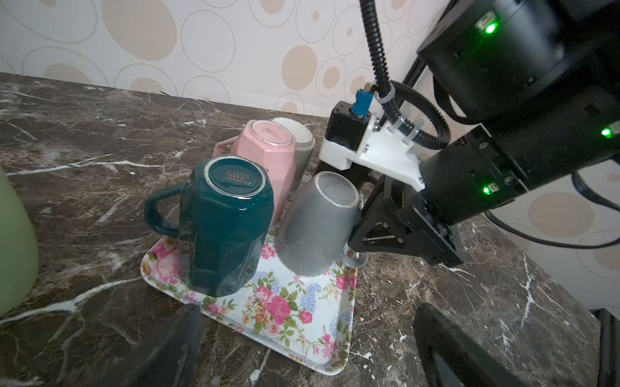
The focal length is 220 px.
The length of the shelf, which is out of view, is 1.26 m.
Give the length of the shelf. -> The shelf is 1.26 m long.
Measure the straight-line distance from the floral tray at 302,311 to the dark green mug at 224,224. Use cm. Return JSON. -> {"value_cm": 13.5}
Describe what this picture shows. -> A black robot arm with green lights reaches toward a group of upside-down mugs on a floral tray, which sits on a dark marbled countertop.
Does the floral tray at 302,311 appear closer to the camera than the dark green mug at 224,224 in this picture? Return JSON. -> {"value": false}
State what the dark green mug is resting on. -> The dark green mug is upside down on a floral tray.
